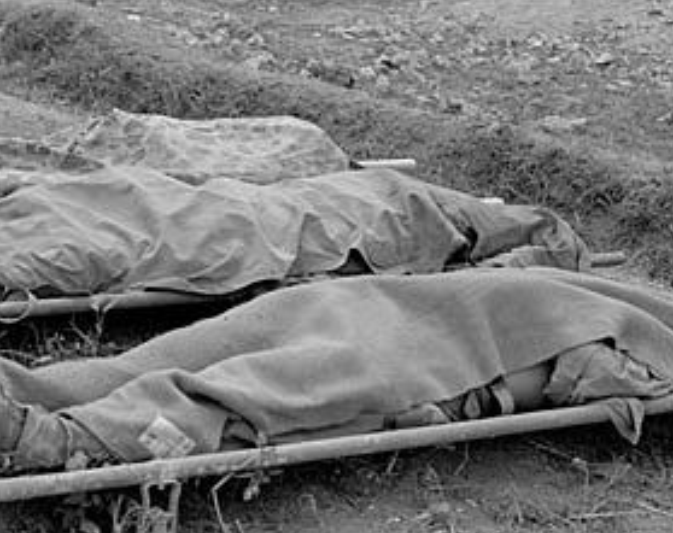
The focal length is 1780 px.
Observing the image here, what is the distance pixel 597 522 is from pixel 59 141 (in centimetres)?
262

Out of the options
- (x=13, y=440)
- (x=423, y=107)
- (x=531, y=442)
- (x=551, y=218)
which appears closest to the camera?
(x=13, y=440)

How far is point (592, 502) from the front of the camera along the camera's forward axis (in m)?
4.18

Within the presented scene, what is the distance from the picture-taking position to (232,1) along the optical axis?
10888mm

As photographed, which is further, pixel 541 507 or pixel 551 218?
pixel 551 218

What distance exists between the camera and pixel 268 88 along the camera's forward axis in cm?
805

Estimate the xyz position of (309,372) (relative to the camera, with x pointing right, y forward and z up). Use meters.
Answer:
(-0.06, 4.04, -0.24)

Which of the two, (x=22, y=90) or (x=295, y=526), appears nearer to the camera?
(x=295, y=526)

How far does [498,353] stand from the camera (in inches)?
170

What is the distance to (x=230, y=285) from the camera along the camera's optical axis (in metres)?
4.81

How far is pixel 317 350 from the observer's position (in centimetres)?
408

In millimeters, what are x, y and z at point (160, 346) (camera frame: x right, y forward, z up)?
(-403, 4079, -182)

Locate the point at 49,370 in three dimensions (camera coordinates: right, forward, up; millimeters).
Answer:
(-635, 3934, -230)

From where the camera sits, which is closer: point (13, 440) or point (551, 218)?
point (13, 440)

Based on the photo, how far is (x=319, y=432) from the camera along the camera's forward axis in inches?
158

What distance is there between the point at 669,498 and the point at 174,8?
6.78 m

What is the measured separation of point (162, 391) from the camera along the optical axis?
153 inches

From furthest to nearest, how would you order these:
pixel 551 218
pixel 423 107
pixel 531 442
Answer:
pixel 423 107, pixel 551 218, pixel 531 442

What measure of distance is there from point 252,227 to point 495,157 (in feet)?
8.41

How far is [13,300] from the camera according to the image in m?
4.67

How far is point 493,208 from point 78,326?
1320 millimetres

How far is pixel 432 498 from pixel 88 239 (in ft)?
4.27

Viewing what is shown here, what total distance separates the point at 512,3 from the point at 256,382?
276 inches
